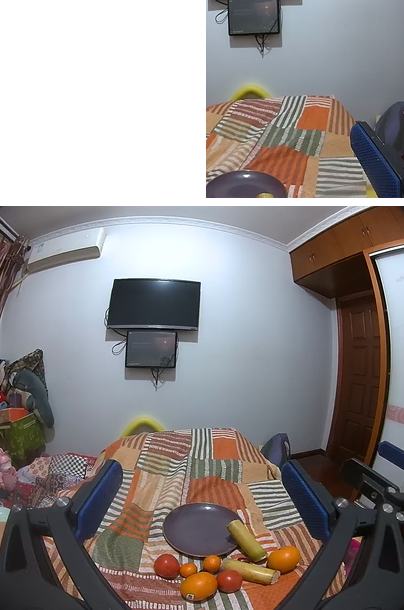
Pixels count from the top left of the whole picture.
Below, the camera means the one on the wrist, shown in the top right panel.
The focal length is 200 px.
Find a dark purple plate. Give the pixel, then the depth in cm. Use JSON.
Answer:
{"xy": [237, 196], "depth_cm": 41.8}

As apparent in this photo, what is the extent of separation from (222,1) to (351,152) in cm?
139.2

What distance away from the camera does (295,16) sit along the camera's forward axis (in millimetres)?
1430

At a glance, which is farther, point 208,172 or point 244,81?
point 244,81

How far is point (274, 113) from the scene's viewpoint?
830 millimetres

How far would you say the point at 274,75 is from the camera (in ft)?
5.090

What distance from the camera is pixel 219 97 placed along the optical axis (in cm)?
156.6

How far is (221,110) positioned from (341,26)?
1119 mm

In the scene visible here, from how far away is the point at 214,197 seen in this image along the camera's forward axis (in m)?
0.393

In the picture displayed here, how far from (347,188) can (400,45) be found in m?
1.481

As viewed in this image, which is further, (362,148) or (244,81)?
(244,81)

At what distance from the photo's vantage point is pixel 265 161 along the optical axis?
57.0 centimetres

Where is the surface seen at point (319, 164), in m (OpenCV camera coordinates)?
(0.047, 0.186, 0.559)

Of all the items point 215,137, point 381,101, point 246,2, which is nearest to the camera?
point 215,137

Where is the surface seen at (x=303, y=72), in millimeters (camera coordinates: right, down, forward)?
(-13, -205, 1564)

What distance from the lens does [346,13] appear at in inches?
57.33

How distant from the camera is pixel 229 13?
1.306 meters

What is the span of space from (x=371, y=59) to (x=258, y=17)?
3.126 feet
